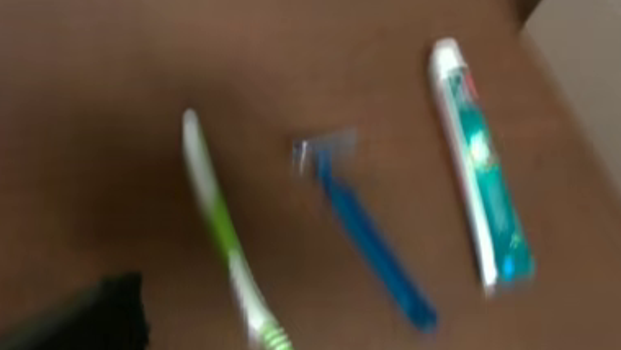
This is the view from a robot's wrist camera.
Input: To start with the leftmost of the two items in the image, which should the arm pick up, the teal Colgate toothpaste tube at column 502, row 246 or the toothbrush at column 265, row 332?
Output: the toothbrush
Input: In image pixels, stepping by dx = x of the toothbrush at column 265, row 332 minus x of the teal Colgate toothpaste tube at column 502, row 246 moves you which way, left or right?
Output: left
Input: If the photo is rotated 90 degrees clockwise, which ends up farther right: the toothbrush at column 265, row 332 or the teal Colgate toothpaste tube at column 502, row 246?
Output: the teal Colgate toothpaste tube
